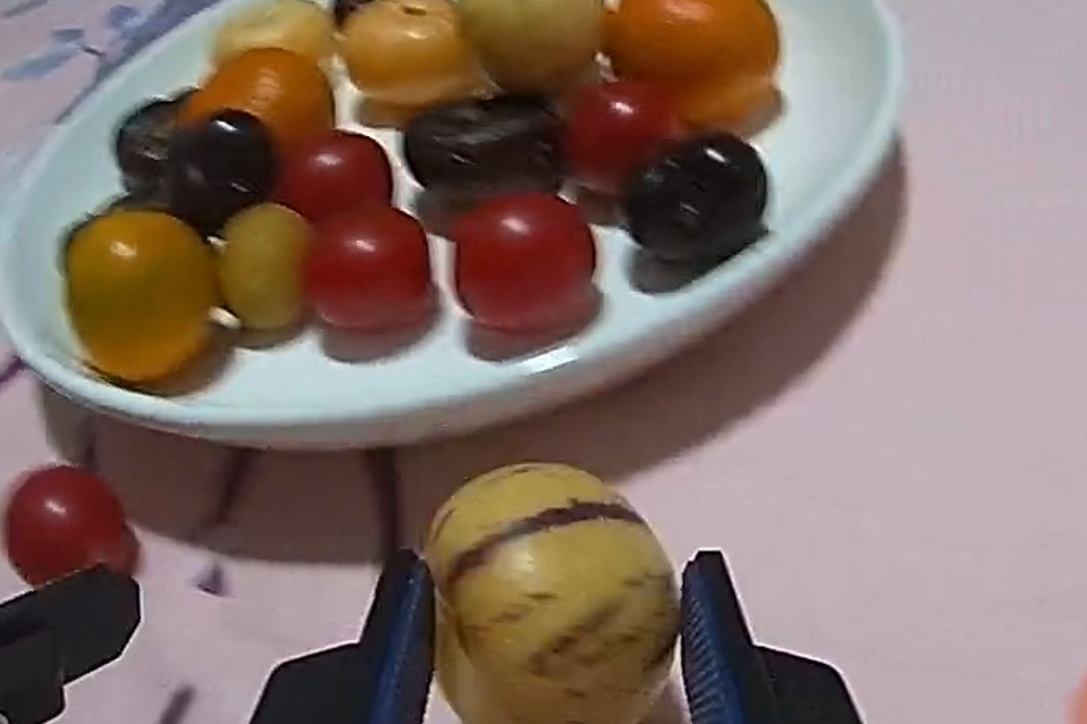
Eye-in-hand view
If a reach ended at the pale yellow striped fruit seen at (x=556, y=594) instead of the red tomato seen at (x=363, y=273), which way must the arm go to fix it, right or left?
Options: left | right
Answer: left
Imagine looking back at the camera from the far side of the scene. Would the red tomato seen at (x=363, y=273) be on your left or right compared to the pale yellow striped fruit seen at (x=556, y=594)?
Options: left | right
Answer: right
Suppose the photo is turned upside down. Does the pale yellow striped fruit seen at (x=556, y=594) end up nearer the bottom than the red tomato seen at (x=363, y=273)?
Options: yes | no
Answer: no
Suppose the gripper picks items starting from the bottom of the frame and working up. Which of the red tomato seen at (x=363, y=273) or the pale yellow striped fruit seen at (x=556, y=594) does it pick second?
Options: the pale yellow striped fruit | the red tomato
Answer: the red tomato
